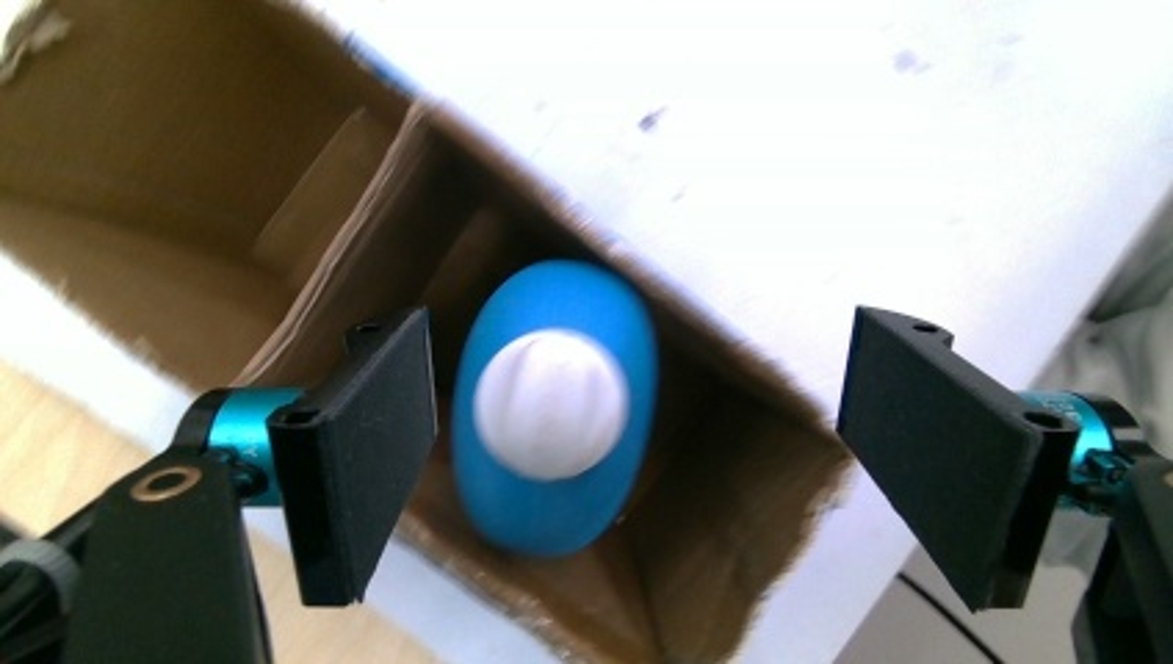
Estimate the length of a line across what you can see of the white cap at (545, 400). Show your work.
Real size ≈ 3.3 cm
Edges: (498, 353), (604, 459)
Apparent size = √((604 - 498)² + (459 - 353)²) = 150 px
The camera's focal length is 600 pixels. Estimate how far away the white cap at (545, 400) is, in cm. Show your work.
Depth = focal length × real size / apparent size = 600 × 3.3 / 150 = 13.2 cm
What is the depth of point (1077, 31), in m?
0.325
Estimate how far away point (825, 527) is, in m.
0.328
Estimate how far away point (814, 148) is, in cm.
32.3
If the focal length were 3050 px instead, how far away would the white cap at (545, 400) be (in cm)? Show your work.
Depth = focal length × real size / apparent size = 3050 × 3.3 / 150 = 67.1 cm
